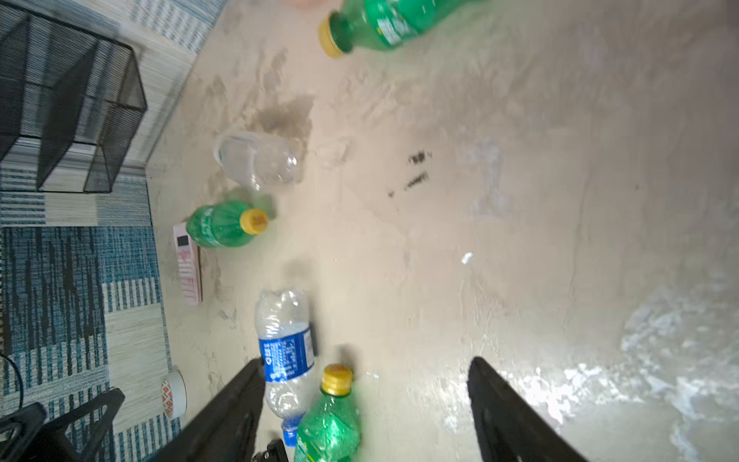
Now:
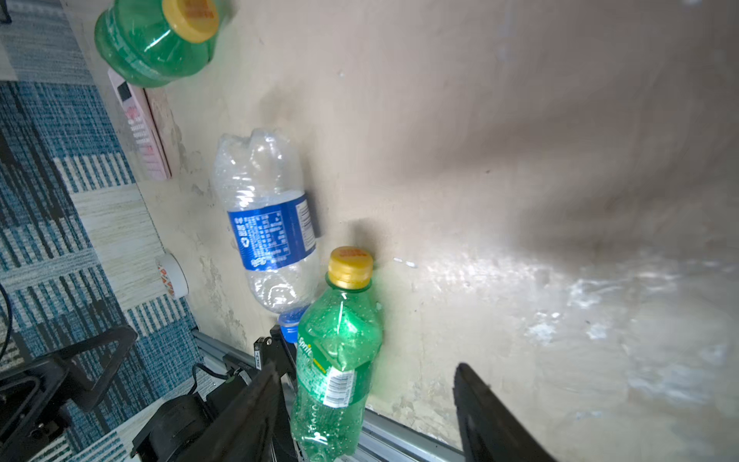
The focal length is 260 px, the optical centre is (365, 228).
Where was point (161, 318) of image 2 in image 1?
[148, 445]
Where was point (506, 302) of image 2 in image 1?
[431, 401]
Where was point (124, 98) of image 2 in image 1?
[180, 244]
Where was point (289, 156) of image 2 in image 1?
[302, 303]
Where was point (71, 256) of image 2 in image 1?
[86, 374]
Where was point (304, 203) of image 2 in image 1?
[308, 333]
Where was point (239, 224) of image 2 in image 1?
[266, 348]
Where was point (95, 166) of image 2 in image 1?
[132, 288]
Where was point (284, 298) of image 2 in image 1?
[289, 404]
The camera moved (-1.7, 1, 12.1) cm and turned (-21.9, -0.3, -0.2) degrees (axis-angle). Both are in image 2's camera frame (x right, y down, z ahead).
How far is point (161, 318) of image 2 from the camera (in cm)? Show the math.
Same point in image 1: (148, 445)
Lens distortion: small, but non-square pixels can throw off triangulation
Depth: about 62.3 cm
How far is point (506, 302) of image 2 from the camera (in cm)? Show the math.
Same point in image 1: (431, 401)
Lens distortion: small, but non-square pixels can throw off triangulation
Depth: about 13.7 cm
